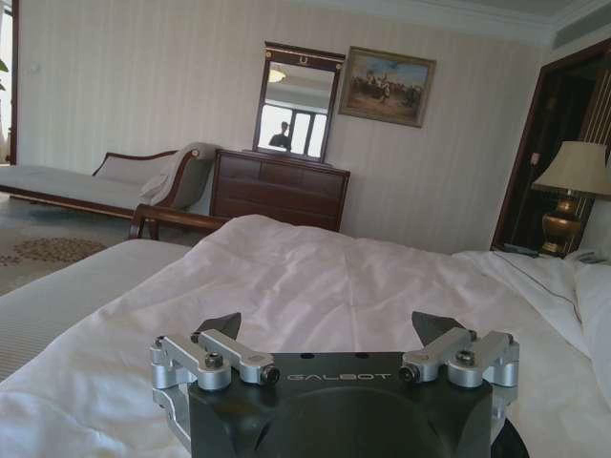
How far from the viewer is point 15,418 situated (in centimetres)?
38.9

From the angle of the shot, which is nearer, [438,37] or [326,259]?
[326,259]

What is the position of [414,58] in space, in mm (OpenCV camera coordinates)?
(972, -1579, 3375)

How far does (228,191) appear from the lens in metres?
3.221

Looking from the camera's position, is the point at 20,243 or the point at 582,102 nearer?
the point at 20,243

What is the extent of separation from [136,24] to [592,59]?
12.264 ft

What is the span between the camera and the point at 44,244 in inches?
104.49

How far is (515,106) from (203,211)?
10.103ft

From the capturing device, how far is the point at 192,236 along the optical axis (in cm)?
355.4

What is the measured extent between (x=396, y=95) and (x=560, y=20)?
1442 mm

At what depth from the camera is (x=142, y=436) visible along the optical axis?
44.1 centimetres

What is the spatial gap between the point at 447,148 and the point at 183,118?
8.194ft

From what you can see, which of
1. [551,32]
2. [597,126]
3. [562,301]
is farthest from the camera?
[551,32]

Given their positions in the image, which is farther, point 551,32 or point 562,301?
point 551,32

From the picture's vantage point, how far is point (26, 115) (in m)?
3.604

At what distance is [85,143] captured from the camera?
363.5cm

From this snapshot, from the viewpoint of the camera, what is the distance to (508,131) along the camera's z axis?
3468 millimetres

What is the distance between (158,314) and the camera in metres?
0.674

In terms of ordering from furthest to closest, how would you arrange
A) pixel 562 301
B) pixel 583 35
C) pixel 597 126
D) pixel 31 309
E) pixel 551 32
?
1. pixel 551 32
2. pixel 583 35
3. pixel 597 126
4. pixel 562 301
5. pixel 31 309

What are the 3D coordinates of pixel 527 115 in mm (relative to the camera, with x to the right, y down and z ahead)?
(2012, -1077, 3413)

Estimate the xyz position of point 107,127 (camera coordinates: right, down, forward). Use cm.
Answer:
(-191.4, -102.4, 359.8)

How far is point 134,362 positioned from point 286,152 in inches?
125.27

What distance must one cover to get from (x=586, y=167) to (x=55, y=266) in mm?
3271
